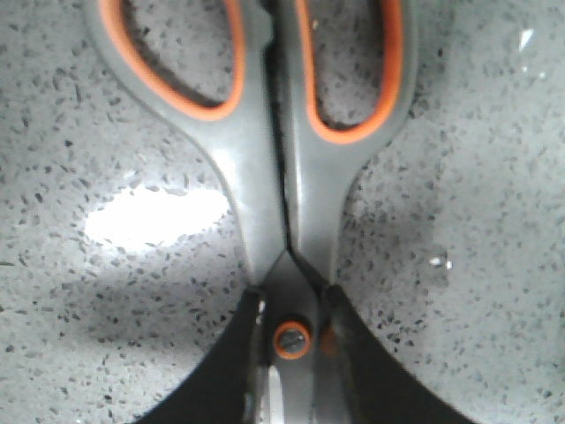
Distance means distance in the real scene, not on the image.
1. Determine the distance from the spot at (346, 400) to the spot at (194, 225).
6.4 cm
2. What's the depth of the spot at (382, 268) in this frame?
12.7 cm
3. Identify the one closer to the camera: the spot at (339, 229) or the spot at (346, 400).
the spot at (346, 400)
4. Find the distance between the spot at (292, 110) and the camera.
10.7 cm
5. What's the camera depth reading for the spot at (332, 235)?
11.6 cm
6. Depth to the spot at (227, 318), please.
12.4 cm
7. Looking at this photo, what's the depth of the spot at (194, 225)?
12.2 cm
